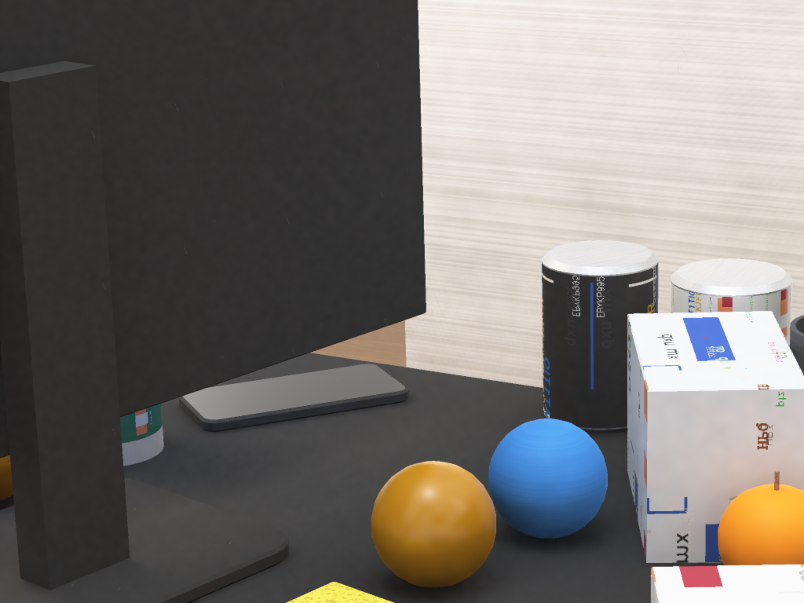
Which of the ball at (547, 478) and the phone at (292, 397) is at the front, depth-wise?
1) the phone 2) the ball
=> 2) the ball
What depth does the camera see the box at (707, 423) at?
1) 0.73 m 2) 1.13 m
=> 2) 1.13 m
How far does the camera sit from pixel (148, 453)?
1) 0.54 m 2) 0.85 m 3) 1.33 m
=> 3) 1.33 m
